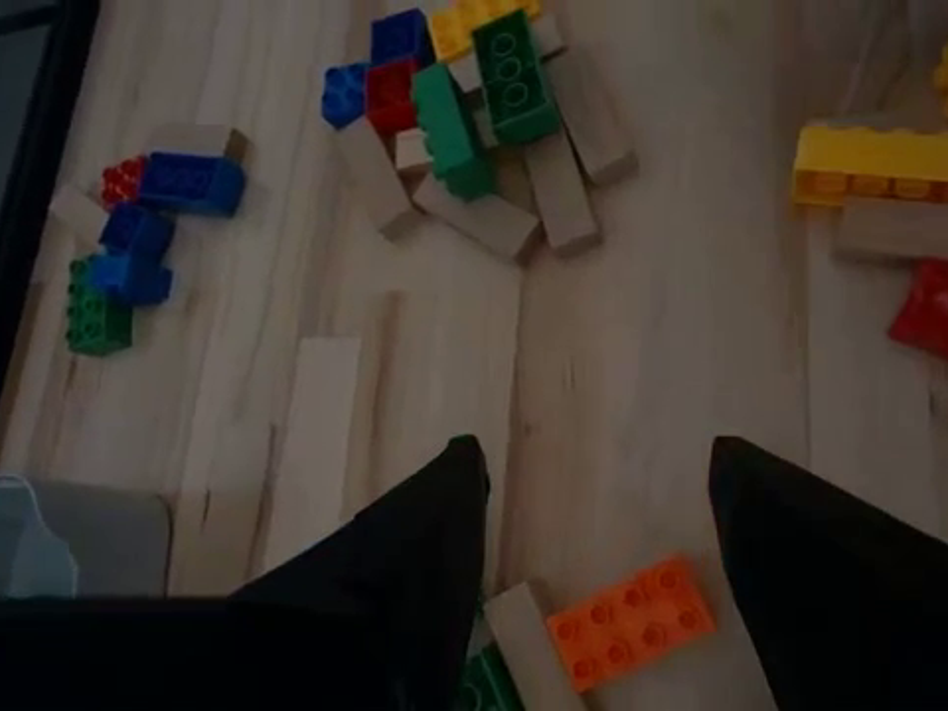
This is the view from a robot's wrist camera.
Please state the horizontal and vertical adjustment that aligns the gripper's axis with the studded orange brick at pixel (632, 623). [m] 0.025 to the right; 0.136 down
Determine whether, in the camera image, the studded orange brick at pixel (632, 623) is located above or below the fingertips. below
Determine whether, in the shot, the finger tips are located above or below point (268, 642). above
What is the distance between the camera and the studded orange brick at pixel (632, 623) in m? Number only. 0.263
